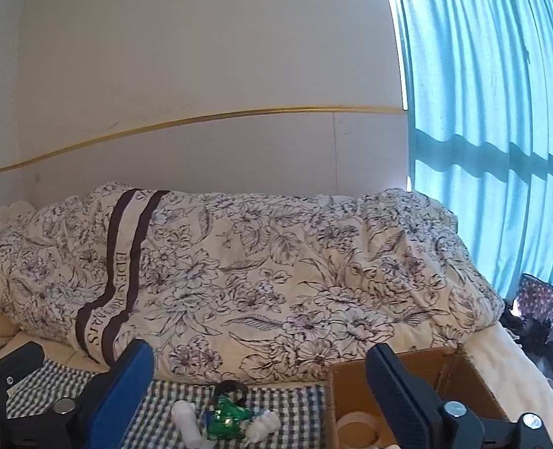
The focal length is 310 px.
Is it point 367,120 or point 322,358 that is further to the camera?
point 367,120

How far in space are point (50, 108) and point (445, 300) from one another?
193.0cm

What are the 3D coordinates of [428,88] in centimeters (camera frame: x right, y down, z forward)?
(71.6, -66.0, 122.2)

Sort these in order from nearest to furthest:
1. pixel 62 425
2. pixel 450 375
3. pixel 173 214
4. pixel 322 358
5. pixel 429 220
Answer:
pixel 62 425, pixel 450 375, pixel 322 358, pixel 429 220, pixel 173 214

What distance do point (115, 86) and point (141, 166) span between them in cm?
44.7

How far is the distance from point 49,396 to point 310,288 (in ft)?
2.29

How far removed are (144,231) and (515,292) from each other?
2.06m

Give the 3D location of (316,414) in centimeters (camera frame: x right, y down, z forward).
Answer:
(7.9, 34.6, 48.1)

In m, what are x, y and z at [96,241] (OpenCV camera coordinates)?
(-0.572, 0.040, 0.856)

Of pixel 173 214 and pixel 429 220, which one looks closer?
pixel 429 220

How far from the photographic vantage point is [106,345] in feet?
1.92

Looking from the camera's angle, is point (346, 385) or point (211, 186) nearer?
point (346, 385)

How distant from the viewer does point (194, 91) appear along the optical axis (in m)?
1.24

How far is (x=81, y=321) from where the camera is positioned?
2.000ft

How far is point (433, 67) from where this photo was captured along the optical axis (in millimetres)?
1185

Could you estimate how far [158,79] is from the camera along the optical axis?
122.7cm

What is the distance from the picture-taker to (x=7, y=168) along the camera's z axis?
48.19 inches

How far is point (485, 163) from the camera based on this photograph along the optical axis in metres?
1.28

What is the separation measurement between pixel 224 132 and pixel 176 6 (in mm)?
708

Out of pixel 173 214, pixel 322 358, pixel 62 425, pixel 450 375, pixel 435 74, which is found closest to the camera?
pixel 62 425

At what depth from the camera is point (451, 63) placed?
1.17 metres

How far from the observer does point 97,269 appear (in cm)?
84.2

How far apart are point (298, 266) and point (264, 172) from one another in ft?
2.08
